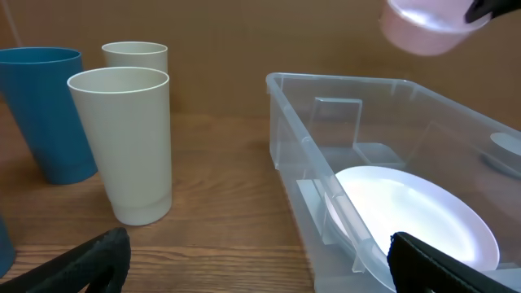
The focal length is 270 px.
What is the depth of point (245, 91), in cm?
58.9
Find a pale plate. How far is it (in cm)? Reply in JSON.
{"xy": [402, 203], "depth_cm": 35.0}
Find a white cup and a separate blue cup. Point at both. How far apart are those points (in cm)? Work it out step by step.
White cup: pixel (120, 94), depth ≈ 22.3 cm
Separate blue cup: pixel (37, 68), depth ≈ 27.8 cm
Gap in the image plane ≈ 12.5 cm
Depth gap = 27.8 - 22.3 = 5.5 cm
Total distance = √(gap in the image plane² + depth gap²) = √(12.5² + 5.5²) = 13.7 cm
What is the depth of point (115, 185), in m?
0.28
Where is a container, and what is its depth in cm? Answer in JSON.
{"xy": [352, 121], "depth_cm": 49.4}
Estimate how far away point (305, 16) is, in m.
0.52
